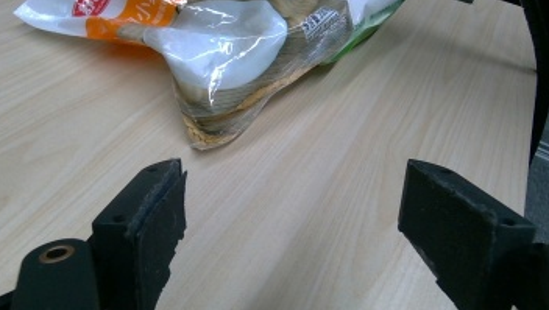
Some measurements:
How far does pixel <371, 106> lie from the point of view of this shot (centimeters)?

24.3 cm

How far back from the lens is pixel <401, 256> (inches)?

6.8 in

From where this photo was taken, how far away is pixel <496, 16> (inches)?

14.2 in

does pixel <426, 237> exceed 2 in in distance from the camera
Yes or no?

yes

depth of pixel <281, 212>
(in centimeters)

18.0 cm

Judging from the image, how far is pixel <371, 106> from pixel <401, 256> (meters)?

0.111 m

